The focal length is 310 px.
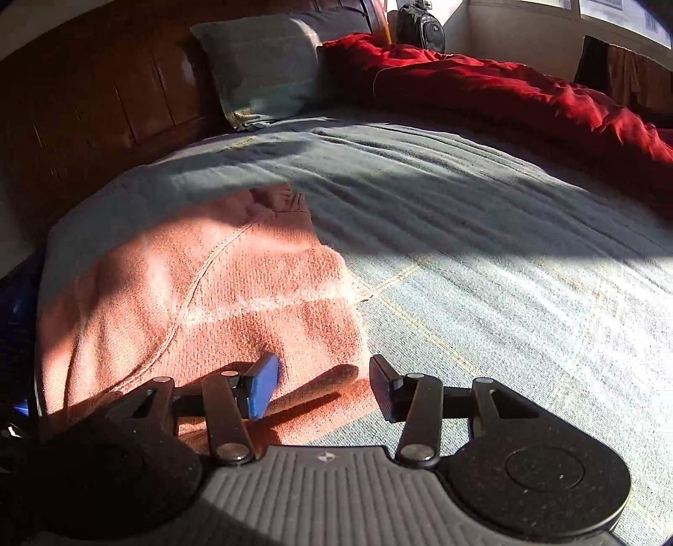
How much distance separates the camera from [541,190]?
0.363 meters

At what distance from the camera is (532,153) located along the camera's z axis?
46.0cm

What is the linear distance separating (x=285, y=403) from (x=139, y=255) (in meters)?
0.185

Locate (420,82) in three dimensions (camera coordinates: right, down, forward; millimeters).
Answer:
(226, -499, 621)

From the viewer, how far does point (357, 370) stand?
0.556ft

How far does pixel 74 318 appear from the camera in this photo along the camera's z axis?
0.690ft

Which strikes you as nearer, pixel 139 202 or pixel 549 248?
pixel 549 248

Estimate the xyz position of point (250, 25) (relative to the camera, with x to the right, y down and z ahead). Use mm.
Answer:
(-219, -742, 635)

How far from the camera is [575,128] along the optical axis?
39.6 cm

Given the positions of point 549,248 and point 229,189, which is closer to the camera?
point 549,248

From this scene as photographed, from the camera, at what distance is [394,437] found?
16.6 cm

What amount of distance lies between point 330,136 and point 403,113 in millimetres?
240

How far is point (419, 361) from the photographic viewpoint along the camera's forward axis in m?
0.203

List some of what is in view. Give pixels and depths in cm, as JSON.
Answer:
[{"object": "bed", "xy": [463, 210], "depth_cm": 33.9}]

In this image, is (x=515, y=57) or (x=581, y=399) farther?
(x=515, y=57)

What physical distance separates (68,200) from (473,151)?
96.9cm

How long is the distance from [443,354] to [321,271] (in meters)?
0.102

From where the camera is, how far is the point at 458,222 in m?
0.321
